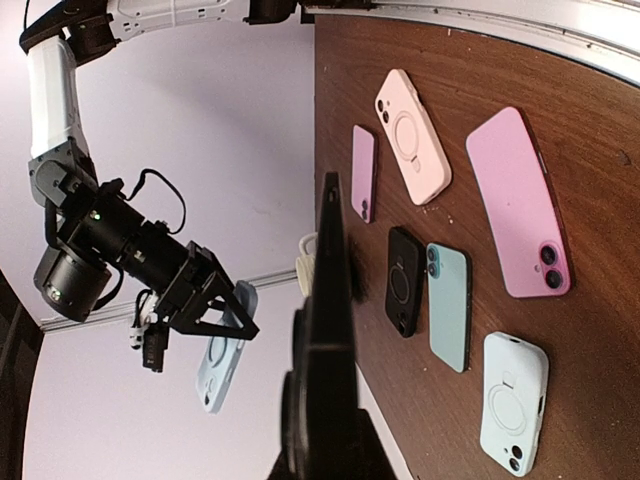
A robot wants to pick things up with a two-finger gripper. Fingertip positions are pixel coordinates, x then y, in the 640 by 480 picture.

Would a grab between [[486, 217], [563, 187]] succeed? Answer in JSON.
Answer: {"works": true}

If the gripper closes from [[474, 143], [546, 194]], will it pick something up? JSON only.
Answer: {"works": false, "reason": "too_narrow"}

